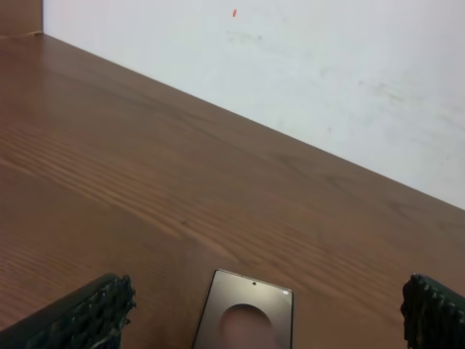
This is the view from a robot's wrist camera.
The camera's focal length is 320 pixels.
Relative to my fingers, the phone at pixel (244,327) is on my left.
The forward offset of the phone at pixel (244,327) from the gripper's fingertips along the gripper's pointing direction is 4.4 in.
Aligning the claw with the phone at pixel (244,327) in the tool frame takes 0.7 in left and 6.0 in down.
